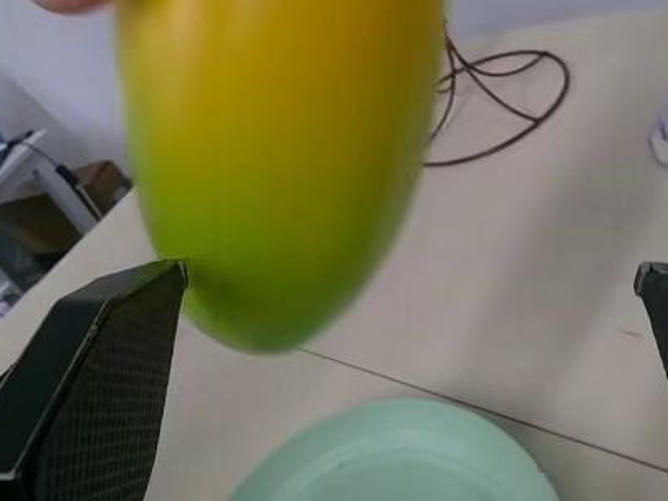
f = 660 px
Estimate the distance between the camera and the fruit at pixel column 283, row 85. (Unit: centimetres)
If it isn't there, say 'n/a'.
Approx. 7.6 centimeters
